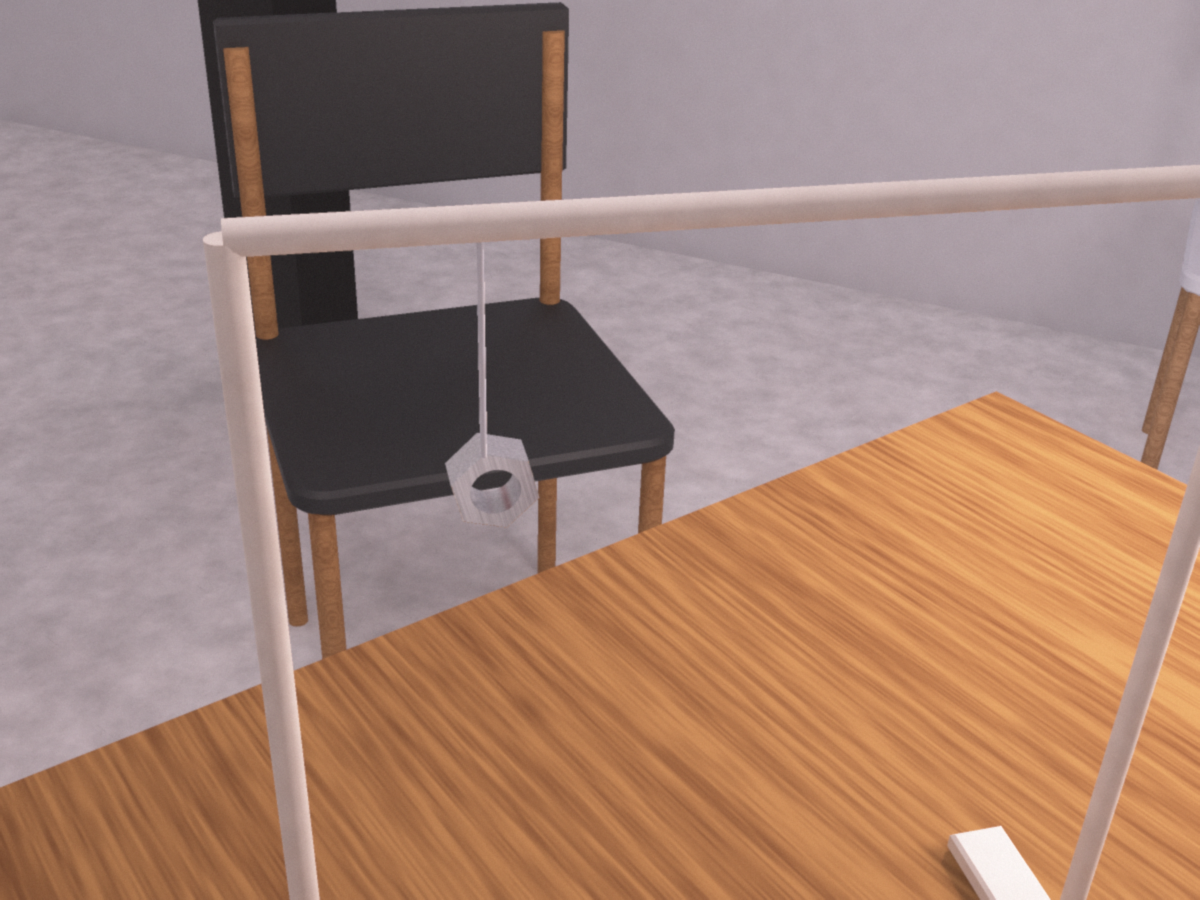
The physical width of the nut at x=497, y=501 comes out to 2.6 cm.
